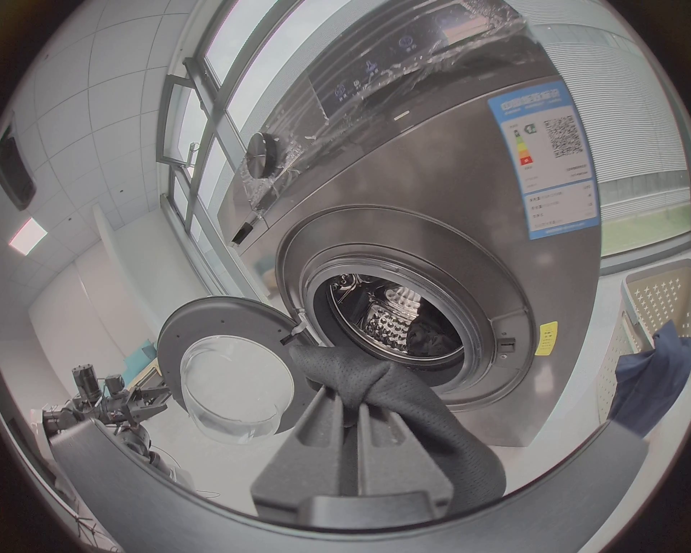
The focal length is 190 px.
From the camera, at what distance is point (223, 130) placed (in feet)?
3.541

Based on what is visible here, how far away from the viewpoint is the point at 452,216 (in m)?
0.139

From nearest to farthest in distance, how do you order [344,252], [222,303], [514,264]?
[514,264]
[344,252]
[222,303]

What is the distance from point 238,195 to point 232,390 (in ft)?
1.471

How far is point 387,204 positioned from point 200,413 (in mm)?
638

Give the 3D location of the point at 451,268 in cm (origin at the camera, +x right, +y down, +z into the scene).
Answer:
(10.5, -0.7, 17.2)

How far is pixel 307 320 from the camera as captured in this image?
1.366ft

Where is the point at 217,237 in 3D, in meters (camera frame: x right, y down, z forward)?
(-1.778, -0.526, 2.249)

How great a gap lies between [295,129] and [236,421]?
67.0cm

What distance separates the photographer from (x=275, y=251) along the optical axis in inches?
12.37

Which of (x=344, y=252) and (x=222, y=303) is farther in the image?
(x=222, y=303)

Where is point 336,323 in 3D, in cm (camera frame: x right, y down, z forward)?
(-2.2, 11.3, 43.9)

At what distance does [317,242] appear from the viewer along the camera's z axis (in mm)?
255

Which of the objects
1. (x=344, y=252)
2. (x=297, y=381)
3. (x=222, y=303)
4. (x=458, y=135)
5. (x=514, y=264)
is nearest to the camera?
(x=458, y=135)

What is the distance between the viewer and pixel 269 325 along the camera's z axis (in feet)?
1.243

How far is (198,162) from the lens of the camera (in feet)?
5.131

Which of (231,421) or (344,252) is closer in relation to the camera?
(344,252)

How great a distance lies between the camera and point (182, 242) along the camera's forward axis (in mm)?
2899

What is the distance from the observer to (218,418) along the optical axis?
0.380 meters

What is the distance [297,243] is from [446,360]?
0.357 metres

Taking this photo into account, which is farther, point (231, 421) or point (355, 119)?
point (231, 421)

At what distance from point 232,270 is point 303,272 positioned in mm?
2541

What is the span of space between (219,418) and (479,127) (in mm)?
737
